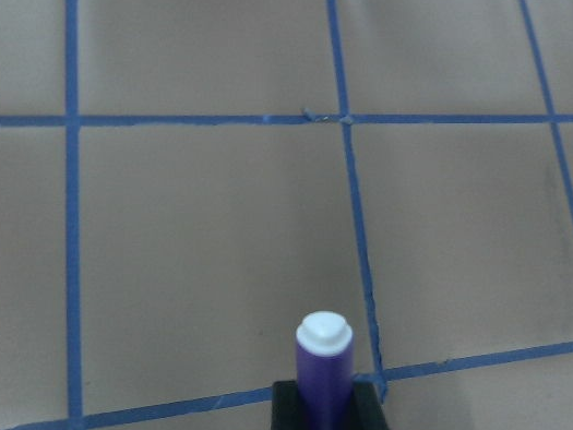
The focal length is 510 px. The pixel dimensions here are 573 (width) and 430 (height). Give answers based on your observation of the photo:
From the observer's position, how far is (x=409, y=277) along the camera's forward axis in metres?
0.462

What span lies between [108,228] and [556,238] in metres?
0.431

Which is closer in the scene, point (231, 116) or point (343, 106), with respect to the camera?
point (231, 116)

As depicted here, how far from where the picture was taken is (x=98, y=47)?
0.453 m

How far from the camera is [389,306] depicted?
449 mm

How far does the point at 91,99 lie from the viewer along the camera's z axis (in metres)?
0.438

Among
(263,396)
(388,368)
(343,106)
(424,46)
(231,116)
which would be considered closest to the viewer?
(263,396)

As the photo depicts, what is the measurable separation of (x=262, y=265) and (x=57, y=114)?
0.215 meters

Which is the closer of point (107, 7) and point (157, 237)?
point (157, 237)

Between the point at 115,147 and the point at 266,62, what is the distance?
0.544 ft

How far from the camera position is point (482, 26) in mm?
571

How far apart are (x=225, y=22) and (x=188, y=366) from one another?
0.319 m

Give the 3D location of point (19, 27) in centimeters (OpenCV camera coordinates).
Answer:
(-23.1, -16.2, 44.0)

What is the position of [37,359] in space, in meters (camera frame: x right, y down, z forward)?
(-0.185, 0.107, 0.370)

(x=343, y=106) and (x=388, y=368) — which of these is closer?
(x=388, y=368)

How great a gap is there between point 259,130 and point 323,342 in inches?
14.02

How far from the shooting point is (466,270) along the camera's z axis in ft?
1.570

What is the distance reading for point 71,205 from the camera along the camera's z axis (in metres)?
0.408

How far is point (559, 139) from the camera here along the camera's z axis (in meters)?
0.553

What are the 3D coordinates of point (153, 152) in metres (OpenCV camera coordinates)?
(-0.115, -0.054, 0.438)

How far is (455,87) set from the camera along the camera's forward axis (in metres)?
0.538

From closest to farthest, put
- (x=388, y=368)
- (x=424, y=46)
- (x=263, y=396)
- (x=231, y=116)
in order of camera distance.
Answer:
(x=263, y=396)
(x=388, y=368)
(x=231, y=116)
(x=424, y=46)

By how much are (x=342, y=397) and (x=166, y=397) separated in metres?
0.283
